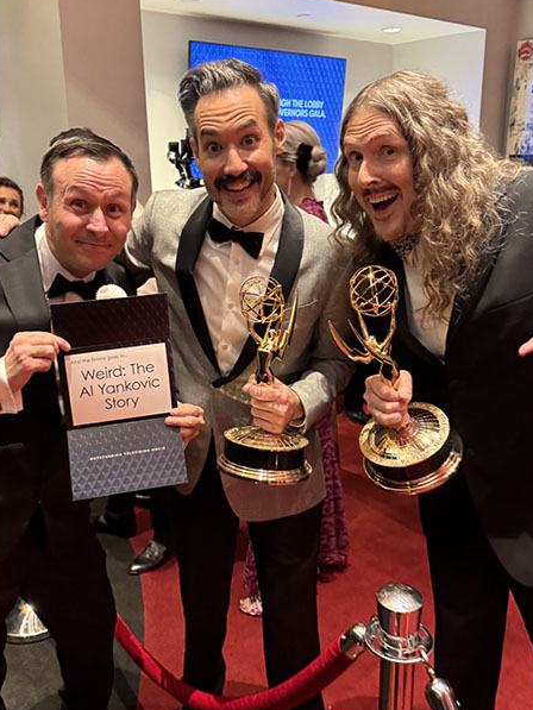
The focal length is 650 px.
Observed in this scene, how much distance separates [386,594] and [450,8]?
264 inches

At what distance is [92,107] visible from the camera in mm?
4036

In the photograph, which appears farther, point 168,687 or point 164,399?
point 168,687

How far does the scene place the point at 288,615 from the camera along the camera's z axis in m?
1.94

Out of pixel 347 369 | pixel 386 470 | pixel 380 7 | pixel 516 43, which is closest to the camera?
pixel 386 470

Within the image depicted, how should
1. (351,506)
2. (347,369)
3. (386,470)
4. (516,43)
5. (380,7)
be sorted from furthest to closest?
1. (516,43)
2. (380,7)
3. (351,506)
4. (347,369)
5. (386,470)

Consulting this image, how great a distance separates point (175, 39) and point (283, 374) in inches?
214

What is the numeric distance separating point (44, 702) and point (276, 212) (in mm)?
2063

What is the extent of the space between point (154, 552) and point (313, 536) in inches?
66.9

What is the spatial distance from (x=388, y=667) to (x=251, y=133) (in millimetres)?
1266

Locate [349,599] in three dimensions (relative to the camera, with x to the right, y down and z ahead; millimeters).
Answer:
(385, 1148, 3076)

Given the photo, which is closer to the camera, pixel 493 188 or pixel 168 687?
pixel 493 188

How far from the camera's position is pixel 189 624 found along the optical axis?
86.3 inches

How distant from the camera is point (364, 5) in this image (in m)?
5.64

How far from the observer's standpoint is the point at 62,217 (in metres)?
1.54

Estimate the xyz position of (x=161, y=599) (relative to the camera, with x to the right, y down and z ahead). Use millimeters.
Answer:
(-504, 1170, 3092)

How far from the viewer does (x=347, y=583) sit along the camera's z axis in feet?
10.5

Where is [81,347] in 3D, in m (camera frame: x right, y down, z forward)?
(-0.42, -0.02, 1.45)

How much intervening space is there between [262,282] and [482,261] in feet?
1.75

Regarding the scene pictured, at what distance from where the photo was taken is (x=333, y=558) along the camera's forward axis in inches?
129

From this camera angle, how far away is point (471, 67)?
24.1 ft

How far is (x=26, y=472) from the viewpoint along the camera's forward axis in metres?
1.61

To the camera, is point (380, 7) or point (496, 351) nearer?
point (496, 351)
